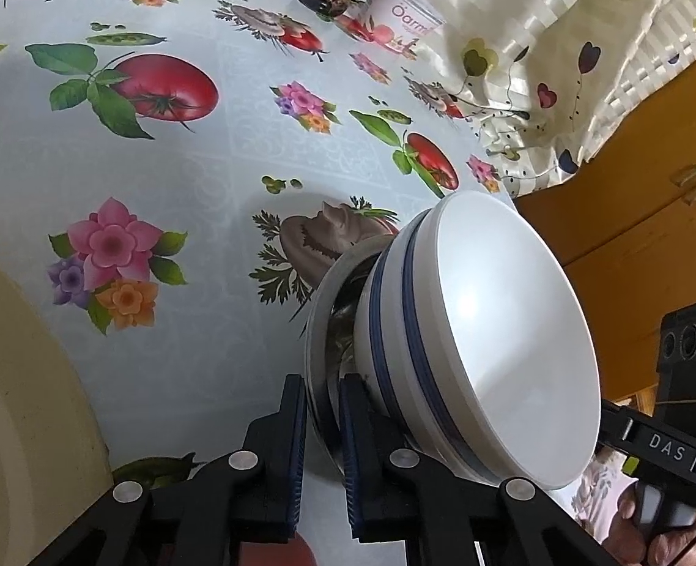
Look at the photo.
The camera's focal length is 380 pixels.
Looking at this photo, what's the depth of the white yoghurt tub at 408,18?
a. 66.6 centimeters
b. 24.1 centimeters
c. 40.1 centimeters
c
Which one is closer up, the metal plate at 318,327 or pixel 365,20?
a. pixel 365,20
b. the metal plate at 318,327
b
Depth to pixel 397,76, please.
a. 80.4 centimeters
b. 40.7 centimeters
b
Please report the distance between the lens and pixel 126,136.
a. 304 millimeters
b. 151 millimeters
b
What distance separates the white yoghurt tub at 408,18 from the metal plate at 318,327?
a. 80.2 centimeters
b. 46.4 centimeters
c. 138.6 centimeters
b
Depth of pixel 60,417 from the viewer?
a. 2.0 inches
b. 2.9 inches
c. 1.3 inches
b
